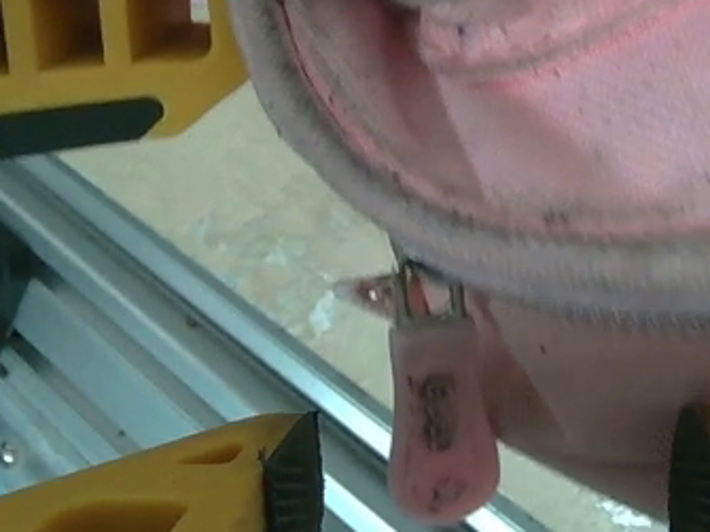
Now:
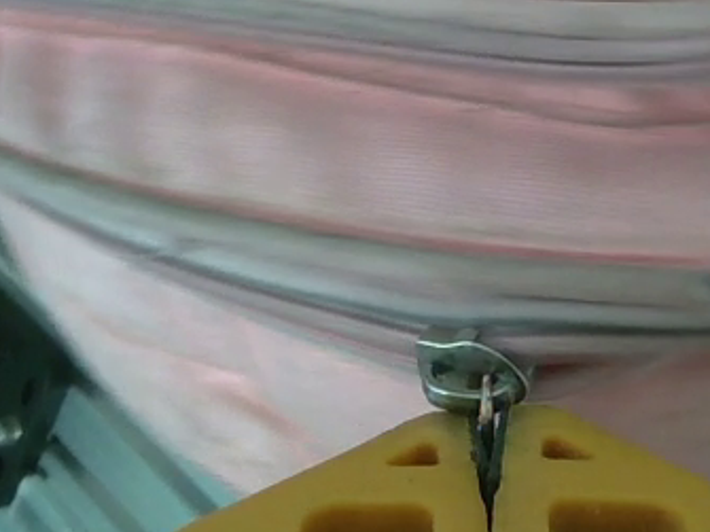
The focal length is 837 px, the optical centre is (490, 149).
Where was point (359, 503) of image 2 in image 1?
on the gripper
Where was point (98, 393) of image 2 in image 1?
[63, 283]
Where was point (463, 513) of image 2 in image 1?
on the gripper
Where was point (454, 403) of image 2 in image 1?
moved
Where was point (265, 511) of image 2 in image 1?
on the gripper
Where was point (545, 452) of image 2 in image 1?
on the gripper
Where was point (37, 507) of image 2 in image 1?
out of view
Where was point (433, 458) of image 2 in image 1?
on the gripper
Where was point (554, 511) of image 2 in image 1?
on the gripper
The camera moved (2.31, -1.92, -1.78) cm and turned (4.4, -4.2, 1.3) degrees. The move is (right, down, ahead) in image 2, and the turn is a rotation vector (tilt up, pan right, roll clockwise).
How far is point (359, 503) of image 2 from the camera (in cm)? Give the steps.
Same point in image 1: it moves with the camera, so can't triangulate
Estimated depth ≈ 7.1 cm
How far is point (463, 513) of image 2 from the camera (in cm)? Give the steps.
Same point in image 1: it moves with the camera, so can't triangulate
Estimated depth ≈ 6.8 cm
